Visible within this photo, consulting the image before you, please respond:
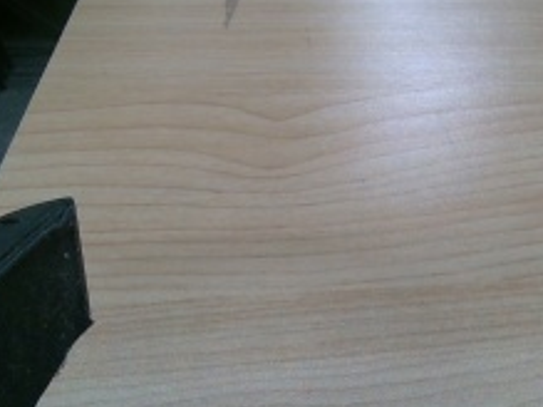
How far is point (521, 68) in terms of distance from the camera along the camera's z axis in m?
0.223

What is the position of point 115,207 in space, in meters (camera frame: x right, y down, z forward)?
(-0.050, 0.001, 0.177)

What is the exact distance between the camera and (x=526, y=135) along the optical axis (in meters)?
0.194

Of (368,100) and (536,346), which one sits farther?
(368,100)

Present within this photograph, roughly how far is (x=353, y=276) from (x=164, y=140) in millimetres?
89

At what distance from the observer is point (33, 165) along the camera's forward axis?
0.193 meters

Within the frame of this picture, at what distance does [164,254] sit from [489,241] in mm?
98

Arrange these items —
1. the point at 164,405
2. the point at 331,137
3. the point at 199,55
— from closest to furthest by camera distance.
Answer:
the point at 164,405, the point at 331,137, the point at 199,55

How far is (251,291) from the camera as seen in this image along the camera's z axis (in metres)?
0.153

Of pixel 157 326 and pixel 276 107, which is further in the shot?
pixel 276 107

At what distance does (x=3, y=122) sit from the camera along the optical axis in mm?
1237

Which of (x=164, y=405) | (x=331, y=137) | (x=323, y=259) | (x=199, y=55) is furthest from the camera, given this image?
(x=199, y=55)

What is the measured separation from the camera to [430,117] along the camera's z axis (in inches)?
7.99

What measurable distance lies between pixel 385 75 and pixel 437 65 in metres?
0.024

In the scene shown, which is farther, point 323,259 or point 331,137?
point 331,137

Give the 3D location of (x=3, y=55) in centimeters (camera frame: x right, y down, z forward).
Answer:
(-63.0, -34.8, 129.5)

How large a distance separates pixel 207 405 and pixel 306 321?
0.034 meters

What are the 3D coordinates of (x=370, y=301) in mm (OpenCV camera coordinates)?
(28, 27, 149)

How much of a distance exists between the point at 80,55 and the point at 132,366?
0.511 feet

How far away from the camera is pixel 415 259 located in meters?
0.158

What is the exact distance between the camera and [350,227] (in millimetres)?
167

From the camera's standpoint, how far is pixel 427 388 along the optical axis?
0.428ft

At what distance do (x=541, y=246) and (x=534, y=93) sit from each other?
0.082 metres
